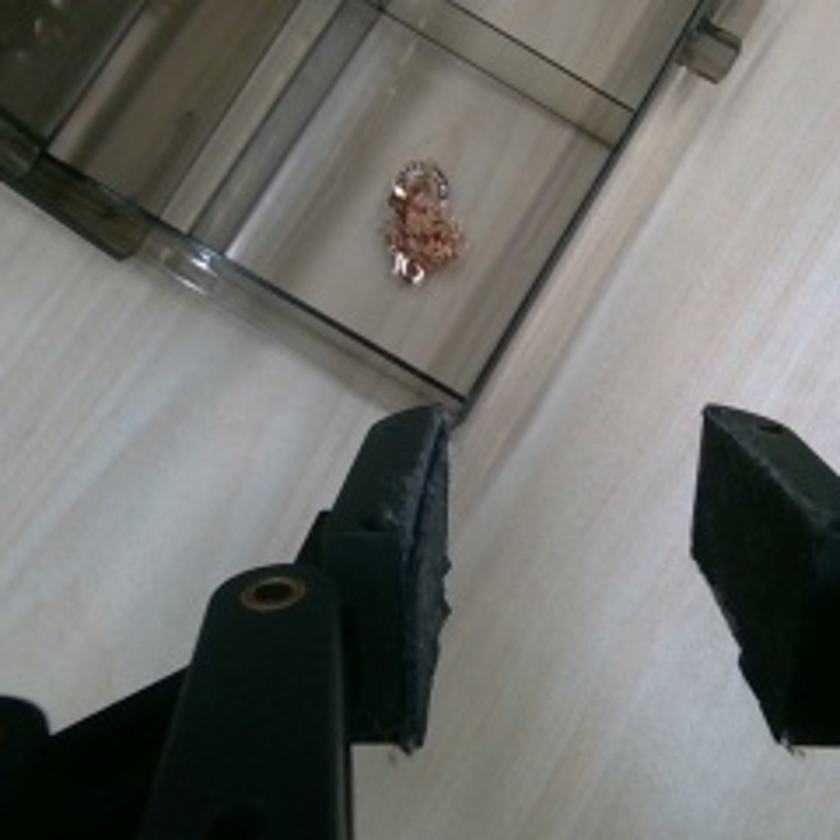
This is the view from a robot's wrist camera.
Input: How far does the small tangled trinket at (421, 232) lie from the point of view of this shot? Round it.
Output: The small tangled trinket at (421, 232) sits about 17 cm away.
